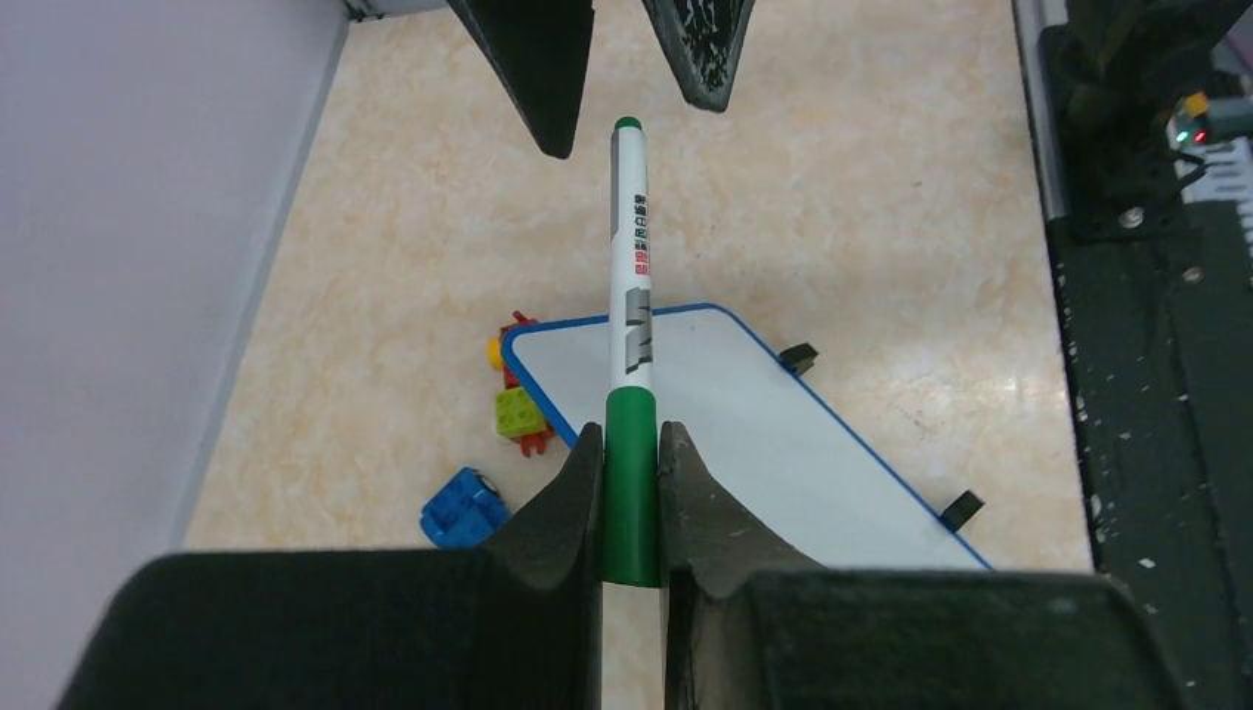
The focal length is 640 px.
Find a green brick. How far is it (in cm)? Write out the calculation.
Position in the image: (519, 420)
Endpoints: (512, 388), (523, 435)
Span in pixels = √((523 − 512)² + (435 − 388)²) = 48 px
Real span ≈ 3.7 cm
Depth = focal length × real span / span in pixels = 640 × 3.7 / 48 = 49.3 cm
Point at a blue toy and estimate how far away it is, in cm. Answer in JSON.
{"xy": [463, 514], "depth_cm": 47.7}
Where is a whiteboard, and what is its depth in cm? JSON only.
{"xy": [785, 454], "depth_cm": 36.4}
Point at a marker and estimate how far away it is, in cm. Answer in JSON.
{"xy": [628, 562], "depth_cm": 11.6}
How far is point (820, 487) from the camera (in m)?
0.35
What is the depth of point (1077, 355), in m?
0.43
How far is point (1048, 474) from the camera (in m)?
0.41
